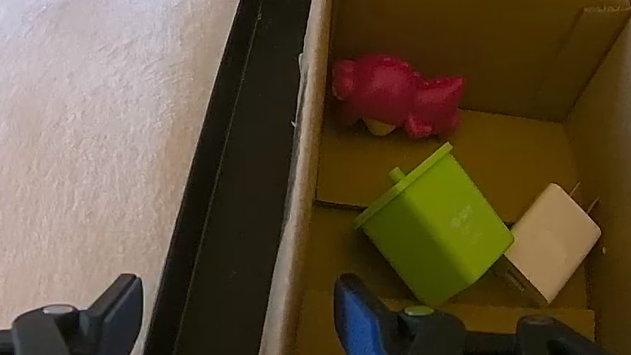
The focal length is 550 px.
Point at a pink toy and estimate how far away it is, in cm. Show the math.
Position in the image: (378, 91)
Endpoints: (390, 132), (400, 60)
Apparent size = √((400 − 390)² + (132 − 60)²) = 73 px
True size ≈ 3.3 cm
Distance from the camera = focal length × true size ÷ apparent size = 550 × 3.3 ÷ 73 = 24.9 cm
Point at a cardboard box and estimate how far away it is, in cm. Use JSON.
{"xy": [571, 97], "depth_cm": 23.8}
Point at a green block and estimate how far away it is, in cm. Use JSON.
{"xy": [436, 227], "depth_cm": 18.4}
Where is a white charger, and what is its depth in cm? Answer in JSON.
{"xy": [555, 234], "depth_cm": 20.1}
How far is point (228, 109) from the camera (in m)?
0.27
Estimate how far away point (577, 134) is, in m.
0.24
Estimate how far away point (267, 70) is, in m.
0.29
